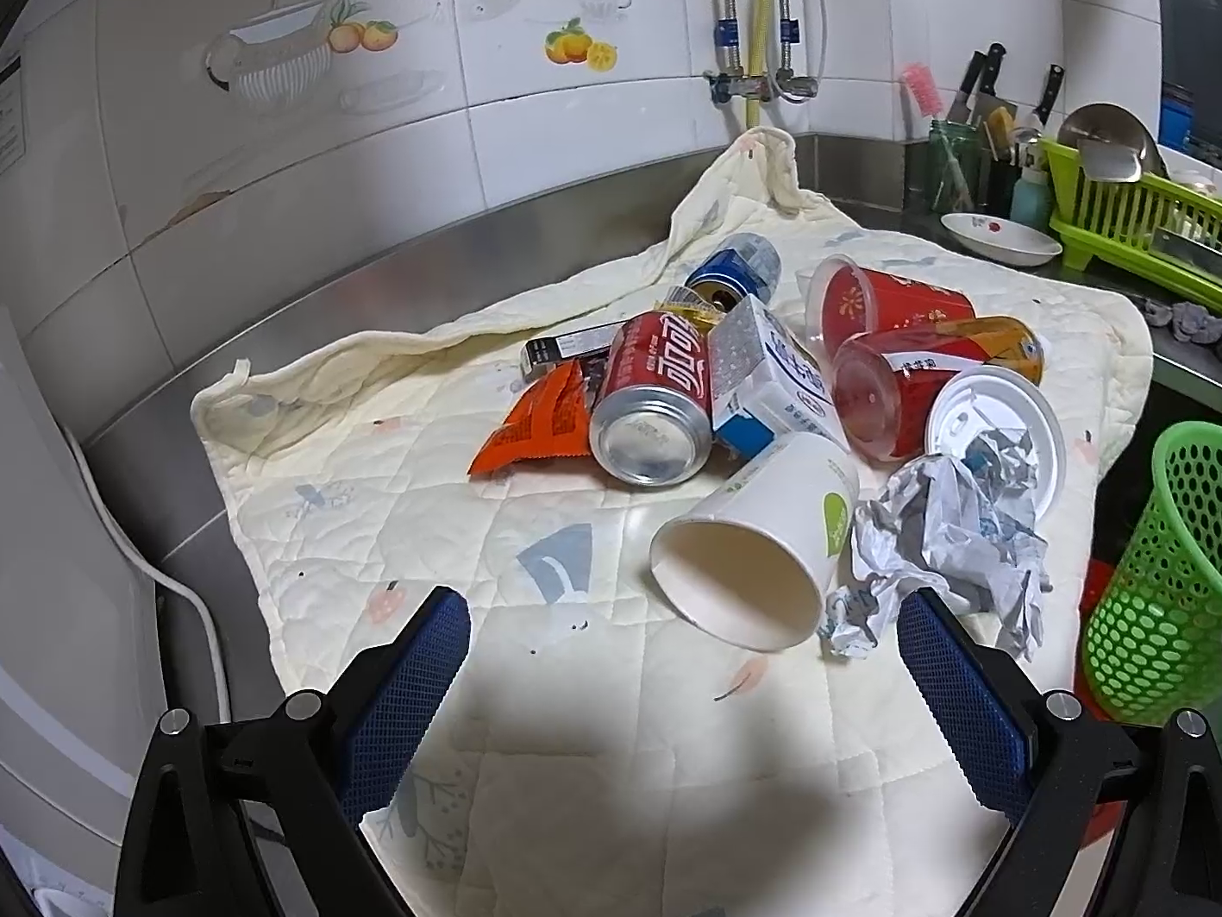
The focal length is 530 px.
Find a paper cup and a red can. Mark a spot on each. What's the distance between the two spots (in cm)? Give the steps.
Paper cup: pixel (748, 564), depth ~ 19.9 cm
Red can: pixel (653, 424), depth ~ 26.2 cm
Gap in the image plane ~ 6.8 cm
Depth gap = 26.2 - 19.9 = 6.3 cm
Total distance = sqrt(gap in the image plane**2 + depth gap**2) = sqrt(6.8**2 + 6.3**2) = 9.3 cm
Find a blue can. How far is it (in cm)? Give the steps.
Location: (744, 268)
Edges: (715, 252), (769, 302)
Apparent size = sqrt((769 - 715)**2 + (302 - 252)**2) = 74 px
True size ~ 5.9 cm
Depth = focal length * true size / apparent size = 530 * 5.9 / 74 = 42.3 cm
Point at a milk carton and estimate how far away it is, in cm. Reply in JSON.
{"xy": [767, 386], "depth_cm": 24.3}
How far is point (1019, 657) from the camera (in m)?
0.188
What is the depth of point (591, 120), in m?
0.498
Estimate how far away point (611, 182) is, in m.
0.529
